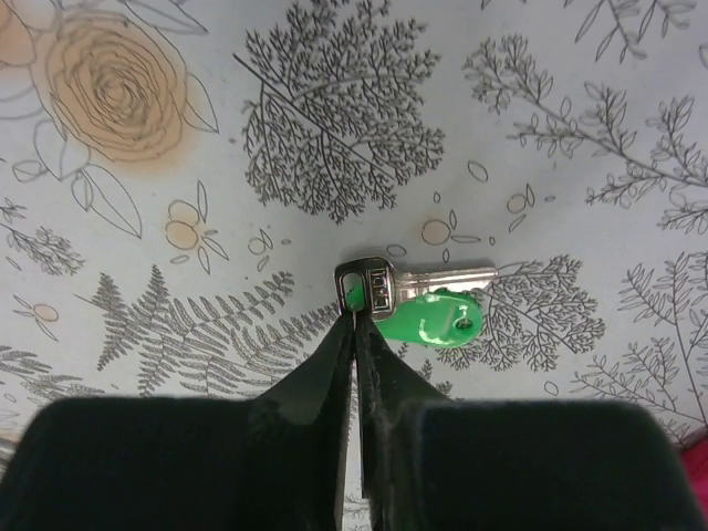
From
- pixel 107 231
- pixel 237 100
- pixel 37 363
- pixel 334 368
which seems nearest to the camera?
pixel 334 368

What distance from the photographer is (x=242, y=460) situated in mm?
34

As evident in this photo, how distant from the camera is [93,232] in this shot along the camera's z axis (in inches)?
5.47

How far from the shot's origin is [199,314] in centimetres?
15.6

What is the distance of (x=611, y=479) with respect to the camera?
31mm

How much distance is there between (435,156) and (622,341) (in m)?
0.102

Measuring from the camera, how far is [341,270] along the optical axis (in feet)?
0.470

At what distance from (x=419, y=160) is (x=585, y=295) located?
0.077 meters

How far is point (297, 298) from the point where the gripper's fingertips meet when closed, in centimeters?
2.2

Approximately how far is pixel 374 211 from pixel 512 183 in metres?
0.042

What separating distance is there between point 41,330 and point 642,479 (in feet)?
0.631

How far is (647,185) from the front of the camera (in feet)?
0.415

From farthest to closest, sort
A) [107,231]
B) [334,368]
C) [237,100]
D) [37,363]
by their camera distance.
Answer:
[37,363] > [107,231] > [237,100] > [334,368]

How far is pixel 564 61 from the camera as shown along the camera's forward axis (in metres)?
0.109

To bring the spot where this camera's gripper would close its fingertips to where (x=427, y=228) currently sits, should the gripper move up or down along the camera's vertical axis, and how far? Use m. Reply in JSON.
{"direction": "up", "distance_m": 0.032}

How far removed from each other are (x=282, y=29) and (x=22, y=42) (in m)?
0.067

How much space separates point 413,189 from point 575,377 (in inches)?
4.09

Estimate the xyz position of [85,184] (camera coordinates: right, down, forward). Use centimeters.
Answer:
(-8.3, -2.6, 13.0)

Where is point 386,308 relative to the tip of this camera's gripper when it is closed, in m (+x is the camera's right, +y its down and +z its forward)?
(0.010, -0.006, -0.003)

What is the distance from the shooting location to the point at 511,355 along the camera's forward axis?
0.164 meters

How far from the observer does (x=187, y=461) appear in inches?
1.24

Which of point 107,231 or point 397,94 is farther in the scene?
point 107,231

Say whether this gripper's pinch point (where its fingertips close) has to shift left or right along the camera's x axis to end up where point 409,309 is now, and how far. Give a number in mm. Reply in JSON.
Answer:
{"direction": "right", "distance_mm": 19}

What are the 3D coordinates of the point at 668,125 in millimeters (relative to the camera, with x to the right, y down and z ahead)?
(85, -40, 117)

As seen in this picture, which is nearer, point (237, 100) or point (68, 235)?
point (237, 100)

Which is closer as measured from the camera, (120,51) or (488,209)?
(120,51)

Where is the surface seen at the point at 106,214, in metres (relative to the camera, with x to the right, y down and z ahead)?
(-0.079, -0.018, 0.135)
